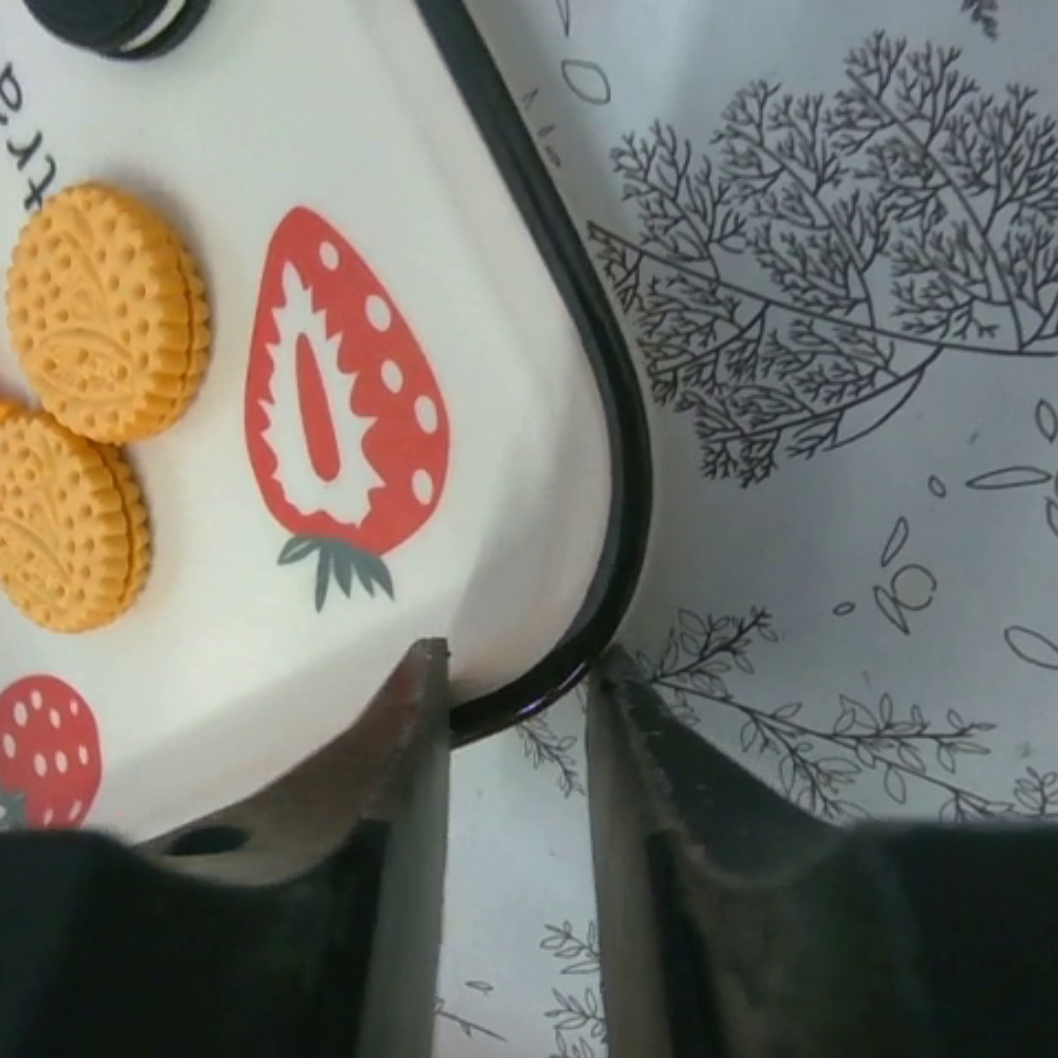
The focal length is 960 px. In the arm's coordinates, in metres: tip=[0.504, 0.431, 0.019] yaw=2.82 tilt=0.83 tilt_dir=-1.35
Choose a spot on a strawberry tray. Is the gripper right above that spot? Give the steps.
Strawberry tray: pixel (422, 177)
Spot straight below the gripper: (542, 646)
Error right in the image: about -0.022 m
Error up in the image: about 0.075 m
Image right, in the arm's axes = (cos(yaw), sin(yaw)) = (cos(2.82), sin(2.82)) = (-0.949, 0.316)
Image up, in the arm's axes = (-sin(yaw), cos(yaw)) = (-0.316, -0.949)
Move = error right * image right + error up * image up = -0.022 * (-0.949, 0.316) + 0.075 * (-0.316, -0.949) = (-0.003, -0.078) m
Goal = tip + move = (0.504, 0.431) + (-0.003, -0.078) = (0.501, 0.353) m
Length of the move = sqrt((-0.003)^2 + (-0.078)^2) = 0.078 m
Lined up (within 0.02 m)? 0.078 >= 0.02, so no
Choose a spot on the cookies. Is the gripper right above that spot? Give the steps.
Cookies: pixel (104, 311)
Spot straight below the gripper: (542, 646)
Error right in the image: about -0.087 m
Error up in the image: about 0.055 m
Image right, in the arm's axes = (cos(yaw), sin(yaw)) = (cos(2.82), sin(2.82)) = (-0.949, 0.316)
Image up, in the arm's axes = (-sin(yaw), cos(yaw)) = (-0.316, -0.949)
Move = error right * image right + error up * image up = -0.087 * (-0.949, 0.316) + 0.055 * (-0.316, -0.949) = (0.065, -0.080) m
Goal = tip + move = (0.504, 0.431) + (0.065, -0.080) = (0.569, 0.351) m
Length of the move = sqrt(0.065^2 + (-0.080)^2) = 0.103 m
Lined up (within 0.02 m)? 0.103 >= 0.02, so no
